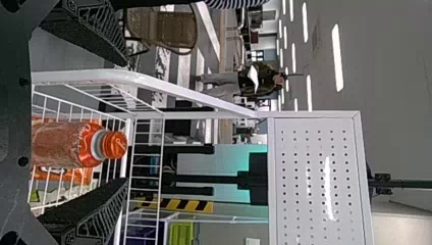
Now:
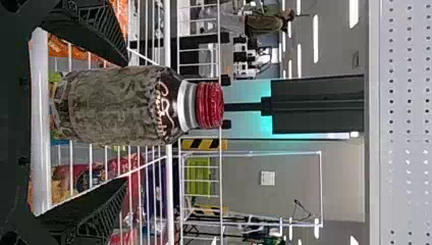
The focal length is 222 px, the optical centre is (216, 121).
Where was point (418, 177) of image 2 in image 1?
out of view
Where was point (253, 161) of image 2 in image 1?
[236, 229]
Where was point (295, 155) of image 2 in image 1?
hidden
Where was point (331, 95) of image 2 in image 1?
hidden
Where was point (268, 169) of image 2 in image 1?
[252, 237]
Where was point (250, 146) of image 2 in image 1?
[235, 210]
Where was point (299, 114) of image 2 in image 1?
hidden
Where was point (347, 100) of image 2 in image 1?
hidden
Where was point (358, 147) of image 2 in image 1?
hidden
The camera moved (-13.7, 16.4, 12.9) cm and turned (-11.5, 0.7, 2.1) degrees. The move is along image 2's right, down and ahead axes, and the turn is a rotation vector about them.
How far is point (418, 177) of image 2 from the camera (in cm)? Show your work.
Same point in image 1: out of view, so can't triangulate
Depth by eye ≈ 34.1 cm
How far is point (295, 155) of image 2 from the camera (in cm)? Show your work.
Same point in image 1: hidden, so can't triangulate
Depth by eye ≈ 190.8 cm
